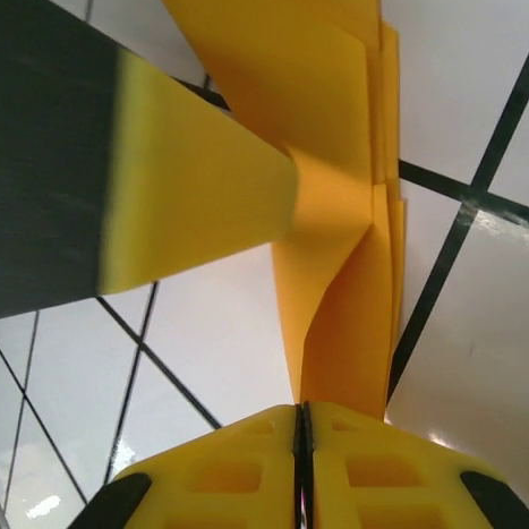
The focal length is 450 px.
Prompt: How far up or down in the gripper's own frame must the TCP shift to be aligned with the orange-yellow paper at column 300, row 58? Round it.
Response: 3 inches up

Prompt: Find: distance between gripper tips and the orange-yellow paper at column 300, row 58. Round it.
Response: 4 inches

